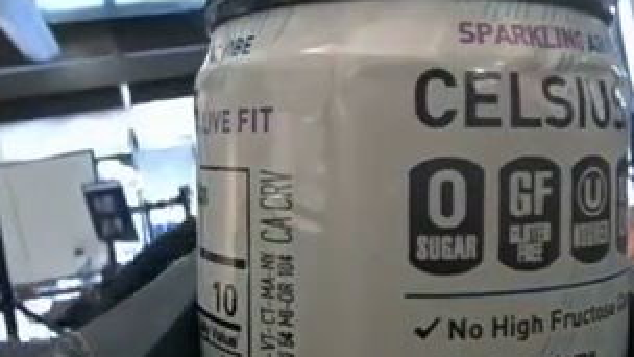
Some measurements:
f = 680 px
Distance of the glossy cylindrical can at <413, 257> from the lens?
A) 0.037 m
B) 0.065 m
B
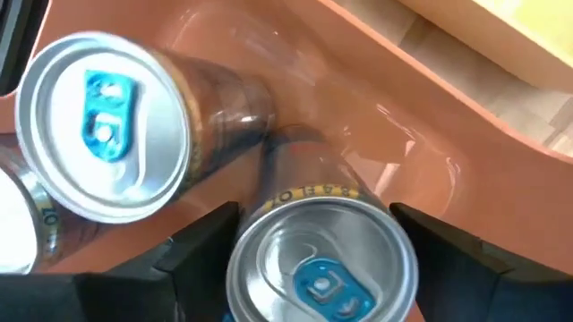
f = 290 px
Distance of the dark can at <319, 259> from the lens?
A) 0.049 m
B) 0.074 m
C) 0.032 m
B
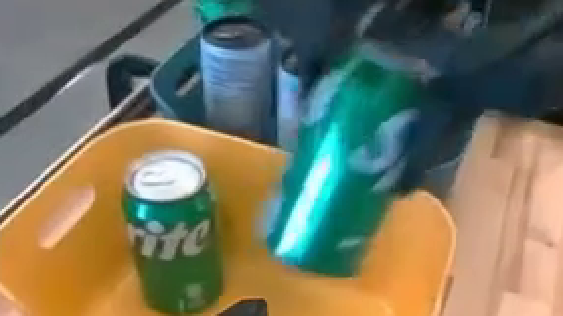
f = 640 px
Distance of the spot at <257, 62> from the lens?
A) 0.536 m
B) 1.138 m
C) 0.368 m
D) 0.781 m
A
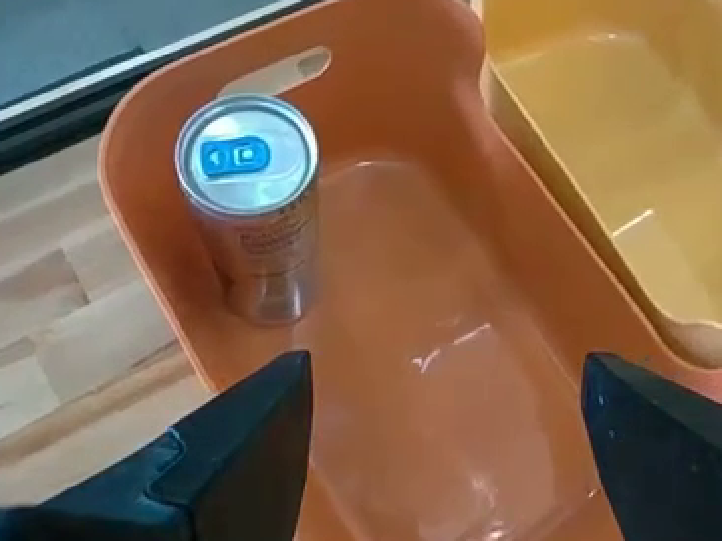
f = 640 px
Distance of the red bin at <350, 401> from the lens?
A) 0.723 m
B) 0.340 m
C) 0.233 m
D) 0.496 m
B
